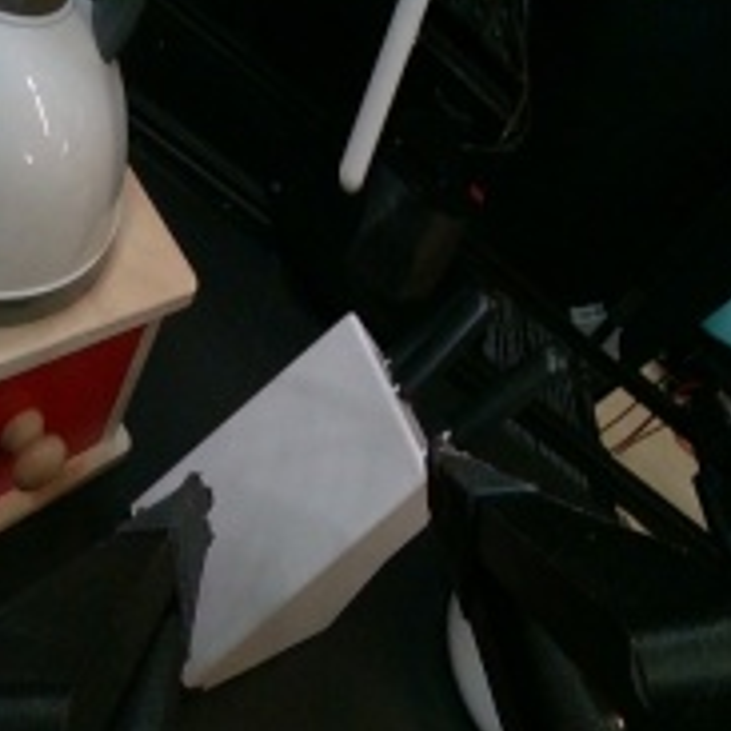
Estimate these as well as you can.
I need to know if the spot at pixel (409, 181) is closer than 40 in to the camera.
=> Yep
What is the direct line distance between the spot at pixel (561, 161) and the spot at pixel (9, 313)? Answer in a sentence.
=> The distance separating the spot at pixel (561, 161) and the spot at pixel (9, 313) is roughly 23.7 in.
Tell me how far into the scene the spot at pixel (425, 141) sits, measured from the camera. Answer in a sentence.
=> The distance between the lens and the spot at pixel (425, 141) is 19.8 in.
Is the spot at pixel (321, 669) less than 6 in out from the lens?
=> Nope
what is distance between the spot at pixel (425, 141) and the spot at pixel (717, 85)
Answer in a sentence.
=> Measured point to point, the spot at pixel (425, 141) and the spot at pixel (717, 85) are 13.1 in apart.
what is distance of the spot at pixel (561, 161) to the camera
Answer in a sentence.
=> From where the picture was taken, the spot at pixel (561, 161) is about 27.1 in away.
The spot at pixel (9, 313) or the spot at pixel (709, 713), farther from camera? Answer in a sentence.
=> Comparing how far the spot at pixel (9, 313) and the spot at pixel (709, 713) are from the camera, the farther is the spot at pixel (9, 313).
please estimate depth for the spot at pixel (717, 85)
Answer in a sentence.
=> Looking through the camera, the spot at pixel (717, 85) is about 25.2 in away.
